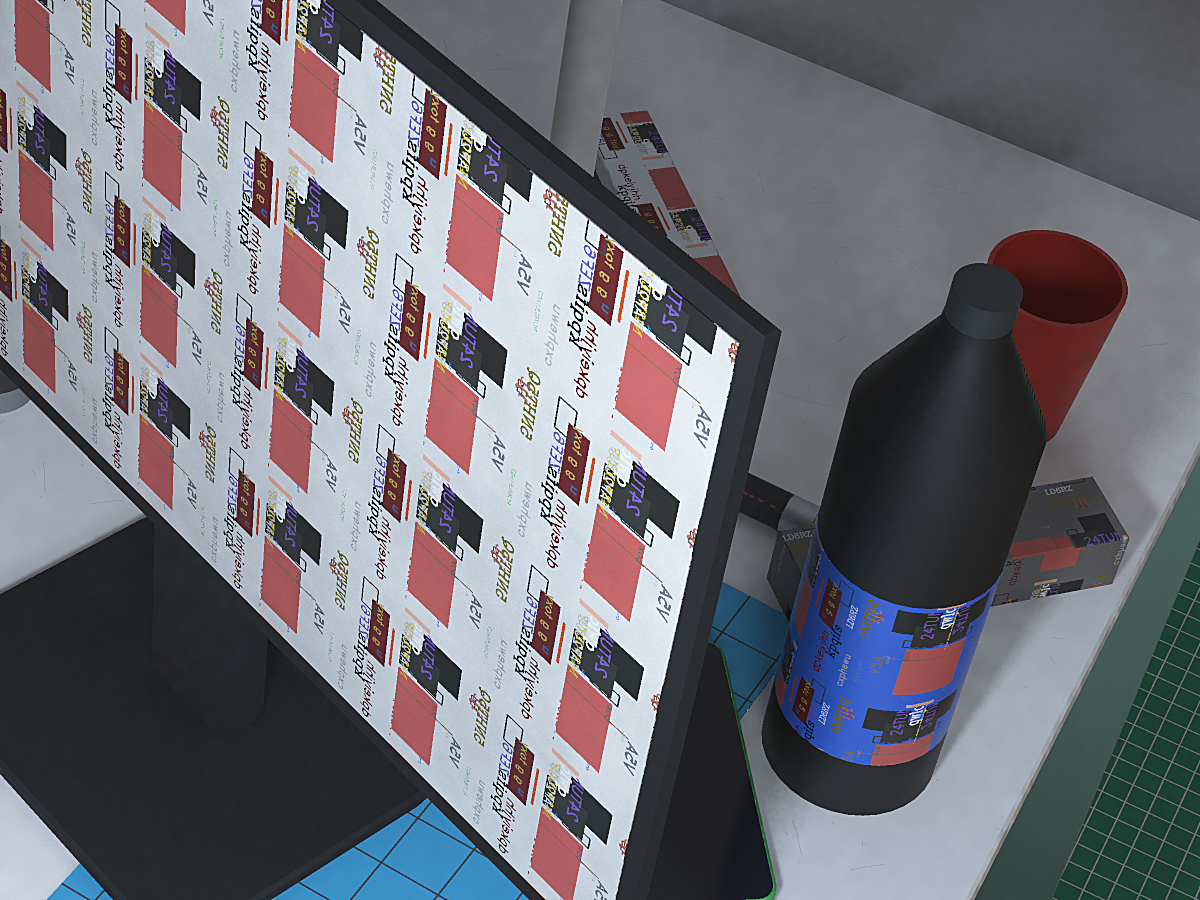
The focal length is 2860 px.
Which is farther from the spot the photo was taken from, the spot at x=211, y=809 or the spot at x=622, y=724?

The spot at x=211, y=809

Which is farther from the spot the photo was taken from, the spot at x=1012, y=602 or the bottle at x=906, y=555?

The spot at x=1012, y=602

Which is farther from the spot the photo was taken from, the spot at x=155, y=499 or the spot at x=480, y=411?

The spot at x=155, y=499

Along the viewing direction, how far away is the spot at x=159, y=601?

Approx. 1.34m

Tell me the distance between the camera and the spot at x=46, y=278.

Approx. 1.26m

